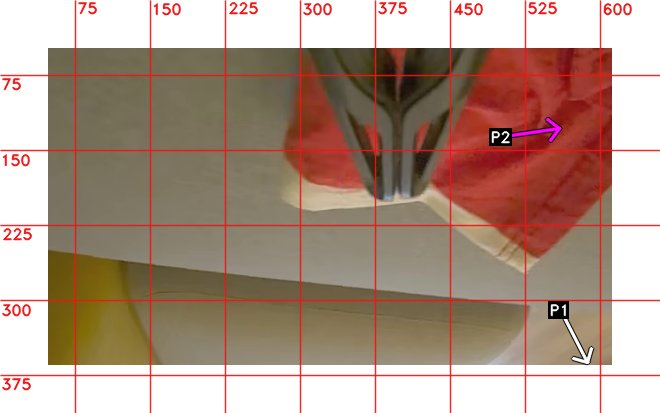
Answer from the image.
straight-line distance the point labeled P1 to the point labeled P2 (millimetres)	1751
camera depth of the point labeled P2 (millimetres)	175
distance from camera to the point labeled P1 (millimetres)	1593
